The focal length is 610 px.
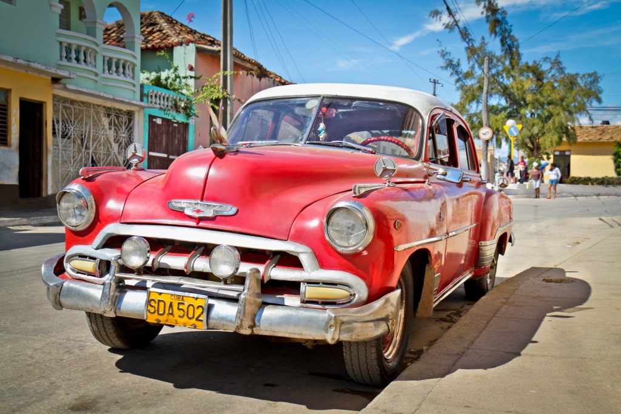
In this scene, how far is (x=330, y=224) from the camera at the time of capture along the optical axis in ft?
9.85

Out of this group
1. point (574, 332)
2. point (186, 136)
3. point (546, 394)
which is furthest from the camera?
point (186, 136)

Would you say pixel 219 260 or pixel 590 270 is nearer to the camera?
pixel 219 260

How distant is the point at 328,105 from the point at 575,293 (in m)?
3.03

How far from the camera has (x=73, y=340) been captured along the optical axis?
4.17 m

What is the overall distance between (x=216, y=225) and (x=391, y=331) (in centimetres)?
103

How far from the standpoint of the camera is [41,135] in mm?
15656

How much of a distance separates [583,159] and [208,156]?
53.4m

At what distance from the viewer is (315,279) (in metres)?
2.92

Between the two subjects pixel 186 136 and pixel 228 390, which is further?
pixel 186 136

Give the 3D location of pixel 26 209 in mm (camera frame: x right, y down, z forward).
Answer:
(-6911, 52, 14938)

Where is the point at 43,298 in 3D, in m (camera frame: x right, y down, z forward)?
(-2.36, 0.81, 5.42)

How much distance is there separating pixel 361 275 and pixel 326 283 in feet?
0.56

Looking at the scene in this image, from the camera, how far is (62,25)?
17.5 meters

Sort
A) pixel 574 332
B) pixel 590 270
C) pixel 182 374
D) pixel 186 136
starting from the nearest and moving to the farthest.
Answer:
1. pixel 182 374
2. pixel 574 332
3. pixel 590 270
4. pixel 186 136

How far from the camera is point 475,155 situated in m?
6.21

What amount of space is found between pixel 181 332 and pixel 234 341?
18.1 inches

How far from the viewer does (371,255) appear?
118 inches

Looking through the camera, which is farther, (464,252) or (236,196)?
(464,252)

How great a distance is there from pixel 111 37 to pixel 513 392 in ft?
77.9

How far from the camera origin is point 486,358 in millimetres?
3596

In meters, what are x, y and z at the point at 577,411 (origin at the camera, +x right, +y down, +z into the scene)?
(1.23, 0.94, 2.82)

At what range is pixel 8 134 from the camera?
1452 centimetres
